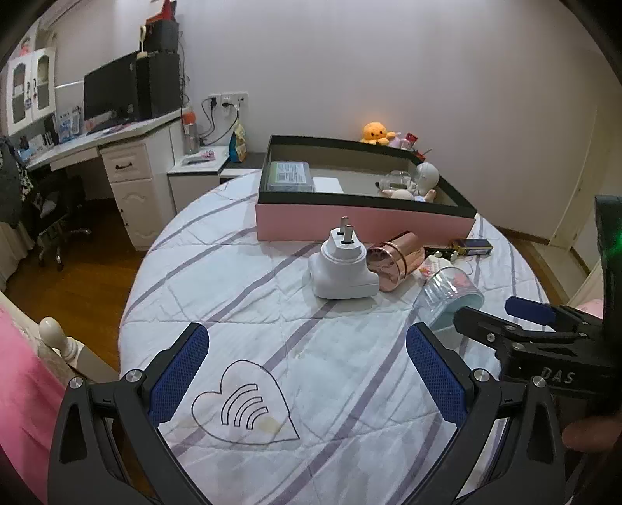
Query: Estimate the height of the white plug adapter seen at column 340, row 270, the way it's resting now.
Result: 0.051 m.
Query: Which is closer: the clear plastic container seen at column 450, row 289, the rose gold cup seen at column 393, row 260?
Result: The clear plastic container.
